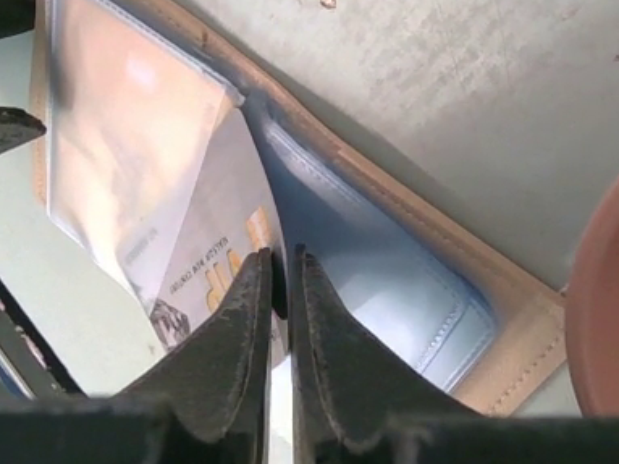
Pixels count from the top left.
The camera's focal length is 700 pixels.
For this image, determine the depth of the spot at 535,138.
119 millimeters.
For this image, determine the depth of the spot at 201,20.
157 millimeters.
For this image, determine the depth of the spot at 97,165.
194 millimeters.
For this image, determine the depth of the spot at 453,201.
137 millimeters.
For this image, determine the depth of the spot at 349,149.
147 millimeters.
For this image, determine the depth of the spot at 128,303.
250 millimeters.
